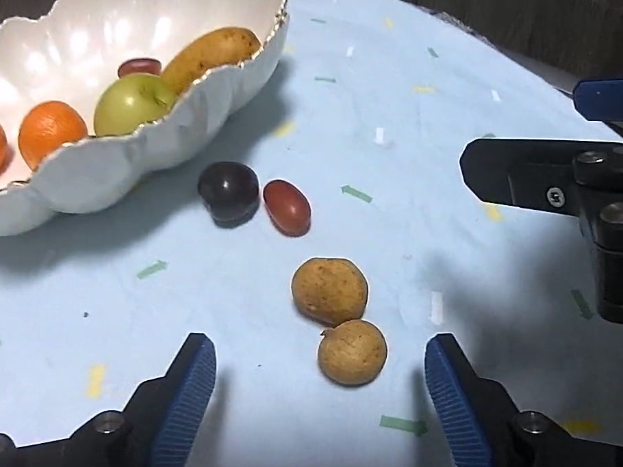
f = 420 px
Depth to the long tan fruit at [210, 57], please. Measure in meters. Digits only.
0.201
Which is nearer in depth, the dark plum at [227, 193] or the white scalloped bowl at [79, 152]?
white scalloped bowl
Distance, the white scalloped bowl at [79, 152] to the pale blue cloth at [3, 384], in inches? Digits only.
4.2
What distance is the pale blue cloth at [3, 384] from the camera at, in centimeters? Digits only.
13.3
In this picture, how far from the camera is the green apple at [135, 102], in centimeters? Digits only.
18.2
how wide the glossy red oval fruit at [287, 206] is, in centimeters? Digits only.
1.9
